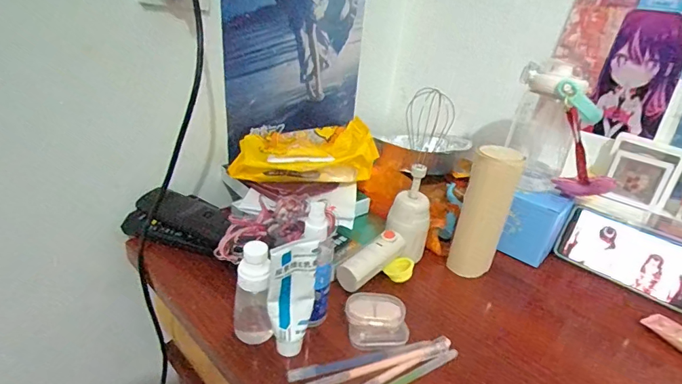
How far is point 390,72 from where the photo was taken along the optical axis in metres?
0.84

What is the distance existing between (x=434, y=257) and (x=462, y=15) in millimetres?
428

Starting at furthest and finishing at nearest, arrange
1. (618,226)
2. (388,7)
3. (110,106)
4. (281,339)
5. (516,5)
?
(388,7)
(516,5)
(618,226)
(110,106)
(281,339)

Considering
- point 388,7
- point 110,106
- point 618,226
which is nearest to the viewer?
point 110,106

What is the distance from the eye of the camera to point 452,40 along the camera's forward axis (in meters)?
0.76

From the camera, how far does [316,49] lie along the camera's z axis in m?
0.69

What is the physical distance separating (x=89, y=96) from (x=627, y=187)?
69.5cm

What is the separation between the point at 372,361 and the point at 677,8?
0.58 metres

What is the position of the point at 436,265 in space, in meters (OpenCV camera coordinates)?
(0.131, 0.100, 0.589)

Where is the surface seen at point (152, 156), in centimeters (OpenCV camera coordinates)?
(-25.4, -4.8, 58.0)

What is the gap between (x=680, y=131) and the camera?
1.922ft

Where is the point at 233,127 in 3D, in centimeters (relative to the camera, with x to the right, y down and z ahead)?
(-16.0, -9.7, 64.4)

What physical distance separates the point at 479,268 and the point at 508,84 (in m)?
0.36

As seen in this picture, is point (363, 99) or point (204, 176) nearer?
point (204, 176)

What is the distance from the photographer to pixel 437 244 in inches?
23.02

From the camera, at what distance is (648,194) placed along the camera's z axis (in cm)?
60.6

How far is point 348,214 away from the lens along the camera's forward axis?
0.56 meters

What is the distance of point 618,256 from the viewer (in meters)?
0.58

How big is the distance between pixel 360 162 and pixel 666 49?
1.427 feet

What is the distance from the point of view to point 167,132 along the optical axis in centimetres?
61.8

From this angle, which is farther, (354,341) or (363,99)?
(363,99)

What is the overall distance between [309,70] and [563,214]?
0.43m

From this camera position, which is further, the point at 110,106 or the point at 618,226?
the point at 618,226
